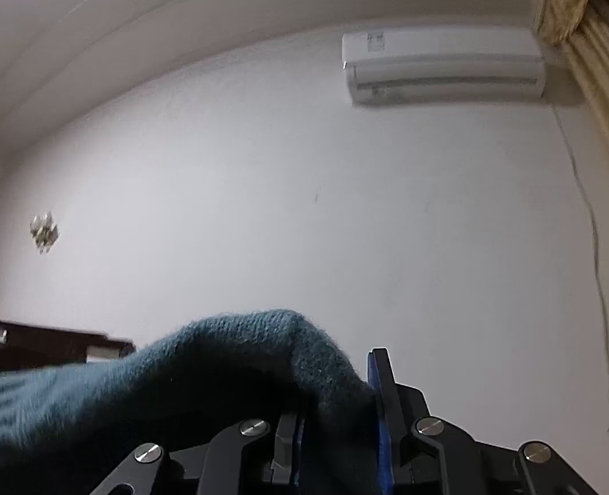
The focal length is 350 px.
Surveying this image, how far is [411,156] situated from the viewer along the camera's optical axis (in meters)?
1.280

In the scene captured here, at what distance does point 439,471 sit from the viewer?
0.194ft

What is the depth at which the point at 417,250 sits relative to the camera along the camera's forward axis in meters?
1.140

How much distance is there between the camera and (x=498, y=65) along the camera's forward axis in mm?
1142

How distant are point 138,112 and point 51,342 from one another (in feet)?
4.789

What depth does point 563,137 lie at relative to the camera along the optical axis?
111.6cm

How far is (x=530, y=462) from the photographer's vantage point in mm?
53

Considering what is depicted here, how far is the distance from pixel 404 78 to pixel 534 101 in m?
0.592

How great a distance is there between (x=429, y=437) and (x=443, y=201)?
1.217 metres

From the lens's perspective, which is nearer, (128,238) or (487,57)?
(487,57)

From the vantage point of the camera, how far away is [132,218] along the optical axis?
5.286ft

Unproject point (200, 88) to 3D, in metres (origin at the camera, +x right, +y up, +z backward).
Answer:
(-0.614, 0.917, -1.837)

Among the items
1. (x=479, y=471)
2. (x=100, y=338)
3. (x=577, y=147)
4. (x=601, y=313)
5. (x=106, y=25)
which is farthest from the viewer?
(x=106, y=25)

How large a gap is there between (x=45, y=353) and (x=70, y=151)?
4.828 ft

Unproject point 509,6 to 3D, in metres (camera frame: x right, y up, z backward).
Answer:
(1.059, 1.355, -1.350)

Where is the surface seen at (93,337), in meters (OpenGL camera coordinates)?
(-0.996, -0.396, -1.400)

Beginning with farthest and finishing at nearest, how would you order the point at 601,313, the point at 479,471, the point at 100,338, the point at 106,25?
the point at 106,25 → the point at 100,338 → the point at 601,313 → the point at 479,471

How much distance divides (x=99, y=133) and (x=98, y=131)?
0.160 feet

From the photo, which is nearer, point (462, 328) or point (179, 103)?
point (462, 328)

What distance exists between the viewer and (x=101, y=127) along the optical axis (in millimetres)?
2088

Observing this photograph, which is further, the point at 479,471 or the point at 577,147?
the point at 577,147

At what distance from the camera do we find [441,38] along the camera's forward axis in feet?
3.997

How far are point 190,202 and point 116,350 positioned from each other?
0.724m
